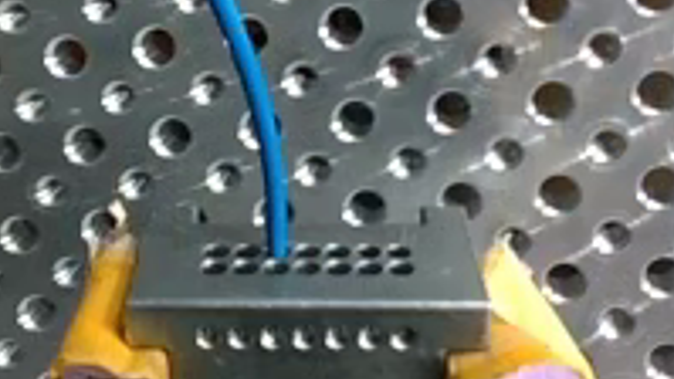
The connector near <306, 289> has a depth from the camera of 12.6 centimetres.
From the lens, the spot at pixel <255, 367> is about 12.6 centimetres away.
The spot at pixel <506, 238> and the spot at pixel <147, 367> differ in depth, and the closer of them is the spot at pixel <147, 367>.
